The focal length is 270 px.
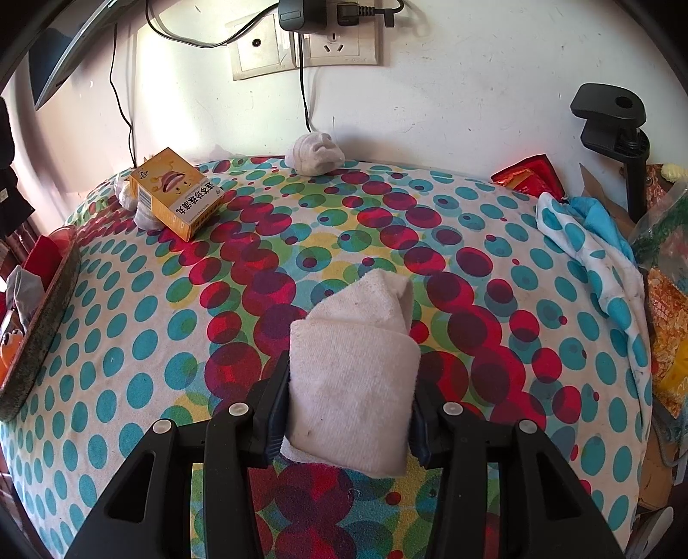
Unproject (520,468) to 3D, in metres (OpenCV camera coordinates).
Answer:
(0.043, 0.043, 0.042)

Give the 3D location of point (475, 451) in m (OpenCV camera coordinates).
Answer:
(0.032, 0.039, 0.049)

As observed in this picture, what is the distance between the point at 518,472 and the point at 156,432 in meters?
0.096

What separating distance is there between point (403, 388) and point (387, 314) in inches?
1.04

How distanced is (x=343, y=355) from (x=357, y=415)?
19mm

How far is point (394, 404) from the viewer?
7.3 centimetres

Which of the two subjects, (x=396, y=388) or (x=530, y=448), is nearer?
(x=530, y=448)

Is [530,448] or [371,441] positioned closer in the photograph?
[530,448]

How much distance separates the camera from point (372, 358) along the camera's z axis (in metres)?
0.078

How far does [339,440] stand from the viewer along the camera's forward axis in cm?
6.9

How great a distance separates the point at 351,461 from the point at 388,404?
0.021m

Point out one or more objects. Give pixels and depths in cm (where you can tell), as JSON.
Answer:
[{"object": "dotted cloth", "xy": [129, 344]}, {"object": "folded white sock", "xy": [357, 379], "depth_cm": 7.6}]

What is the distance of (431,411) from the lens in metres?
0.070

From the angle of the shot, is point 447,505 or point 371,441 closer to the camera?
point 447,505

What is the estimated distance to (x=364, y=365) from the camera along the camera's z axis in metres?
0.077

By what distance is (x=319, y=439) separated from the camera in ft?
0.231

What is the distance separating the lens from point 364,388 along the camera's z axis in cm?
7.4

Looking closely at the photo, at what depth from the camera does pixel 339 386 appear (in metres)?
0.075
